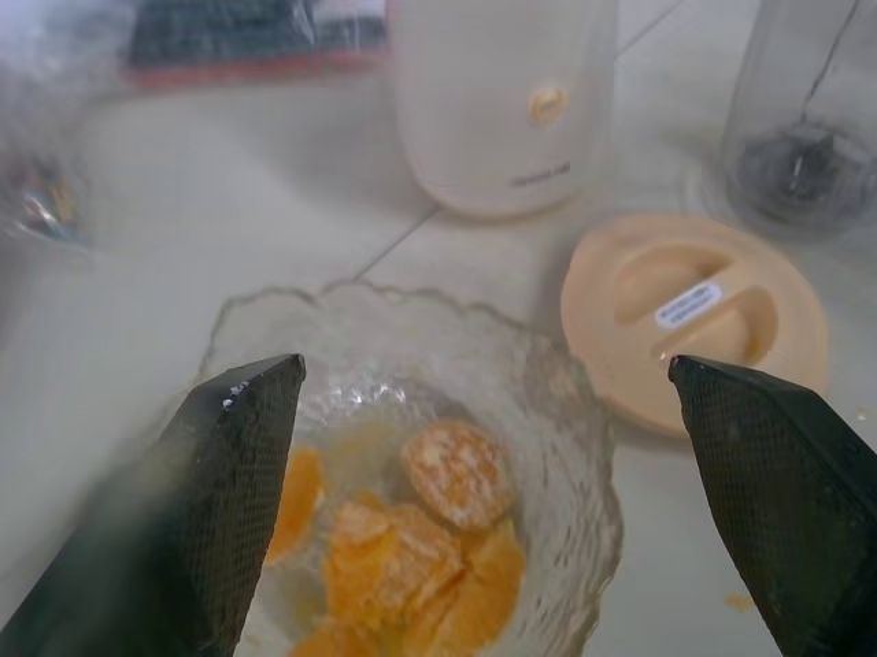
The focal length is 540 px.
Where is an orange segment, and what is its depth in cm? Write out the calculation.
Location: (303, 485)
Opposite edges: (287, 552), (312, 449)
Apparent size = √((312 − 287)² + (552 − 449)²) = 106 px
True size ≈ 4.6 cm
Distance = focal length × true size ÷ apparent size = 540 × 4.6 ÷ 106 = 23.4 cm
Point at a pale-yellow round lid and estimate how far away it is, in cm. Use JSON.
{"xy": [662, 286], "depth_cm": 28.3}
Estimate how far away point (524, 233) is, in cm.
33.4
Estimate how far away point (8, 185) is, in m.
0.338
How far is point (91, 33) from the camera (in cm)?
39.7
